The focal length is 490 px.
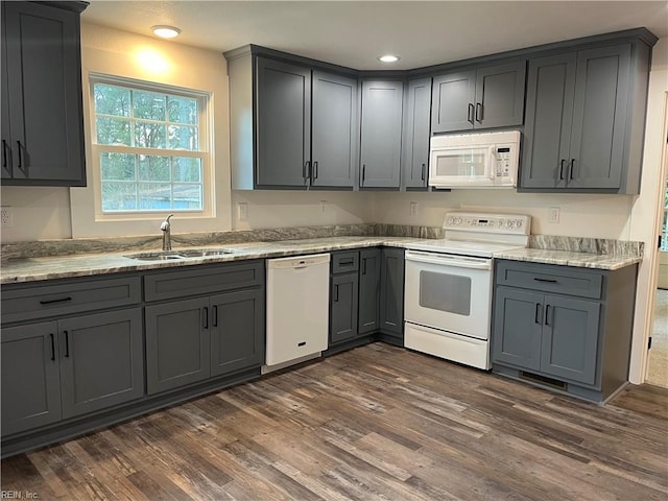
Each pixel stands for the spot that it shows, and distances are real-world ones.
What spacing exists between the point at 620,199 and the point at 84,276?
345 cm

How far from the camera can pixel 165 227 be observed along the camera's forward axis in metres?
3.31

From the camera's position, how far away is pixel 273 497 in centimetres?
213

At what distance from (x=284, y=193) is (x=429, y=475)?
8.60 ft

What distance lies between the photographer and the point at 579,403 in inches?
124

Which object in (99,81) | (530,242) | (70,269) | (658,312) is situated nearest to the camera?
(70,269)

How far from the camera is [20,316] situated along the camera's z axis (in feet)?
7.71

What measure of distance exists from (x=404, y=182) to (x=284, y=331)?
5.72 feet

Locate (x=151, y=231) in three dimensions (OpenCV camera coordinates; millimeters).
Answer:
(-1270, -135, 3438)

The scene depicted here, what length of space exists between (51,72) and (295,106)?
1.74 meters

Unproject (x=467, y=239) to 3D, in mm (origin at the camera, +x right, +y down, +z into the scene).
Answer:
(1143, -94, 4234)

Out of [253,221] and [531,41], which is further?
[253,221]

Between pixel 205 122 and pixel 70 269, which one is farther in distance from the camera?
pixel 205 122

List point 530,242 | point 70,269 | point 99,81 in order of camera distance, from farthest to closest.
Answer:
point 530,242 → point 99,81 → point 70,269

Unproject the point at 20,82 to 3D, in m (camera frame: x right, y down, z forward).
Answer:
(-1.60, -0.86, 2.52)

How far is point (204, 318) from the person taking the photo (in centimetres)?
306

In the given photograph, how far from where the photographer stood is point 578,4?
106 inches

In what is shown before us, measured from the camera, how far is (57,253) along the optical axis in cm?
299

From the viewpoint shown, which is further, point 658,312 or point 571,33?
point 658,312

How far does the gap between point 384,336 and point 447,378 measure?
92 centimetres

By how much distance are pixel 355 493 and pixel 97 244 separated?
2.18 m

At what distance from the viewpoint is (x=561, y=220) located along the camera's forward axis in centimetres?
374

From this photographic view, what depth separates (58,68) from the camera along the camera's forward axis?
2641 mm
